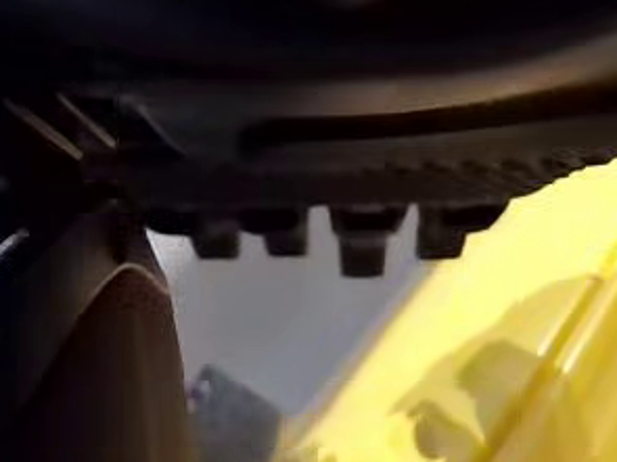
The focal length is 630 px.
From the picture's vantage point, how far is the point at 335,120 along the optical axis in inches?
2.68

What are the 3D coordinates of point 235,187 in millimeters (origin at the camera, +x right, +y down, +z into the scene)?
(-9, -5, 75)

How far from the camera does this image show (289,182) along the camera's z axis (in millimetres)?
76

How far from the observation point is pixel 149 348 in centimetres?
6.6

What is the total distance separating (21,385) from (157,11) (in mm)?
32

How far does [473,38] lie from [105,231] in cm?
3.8

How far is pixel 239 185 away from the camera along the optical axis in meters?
0.075

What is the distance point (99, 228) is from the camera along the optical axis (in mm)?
61

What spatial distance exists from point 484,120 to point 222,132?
0.027 meters

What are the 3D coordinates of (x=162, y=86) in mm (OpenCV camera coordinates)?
(-13, -13, 57)

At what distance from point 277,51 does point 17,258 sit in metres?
0.028

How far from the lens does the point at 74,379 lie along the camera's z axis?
54 millimetres

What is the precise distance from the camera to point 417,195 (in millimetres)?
80

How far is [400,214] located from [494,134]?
2.2cm

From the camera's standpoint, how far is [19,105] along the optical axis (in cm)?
6.0

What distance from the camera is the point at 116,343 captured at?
60 mm

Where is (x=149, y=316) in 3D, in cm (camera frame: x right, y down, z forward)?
(-1.7, 0.9, 6.7)
